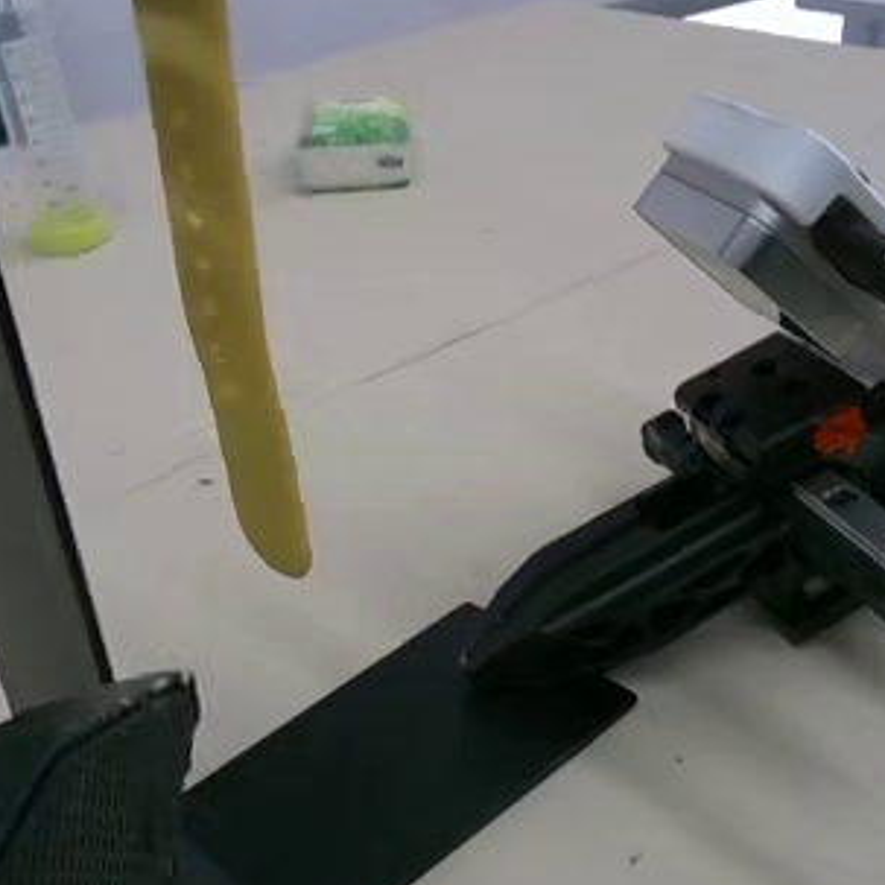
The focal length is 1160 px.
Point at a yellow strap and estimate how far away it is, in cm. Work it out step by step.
Location: (202, 86)
Edge pixels: (173, 241), (251, 230)
Span in pixels = sqrt((251 - 173)^2 + (241 - 230)^2) = 79 px
Real span: about 1.1 cm
Depth = focal length * real span / span in pixels = 1160 * 1.1 / 79 = 16.2 cm
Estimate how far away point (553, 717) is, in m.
0.26
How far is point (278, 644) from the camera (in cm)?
28.9
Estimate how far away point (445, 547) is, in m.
0.32
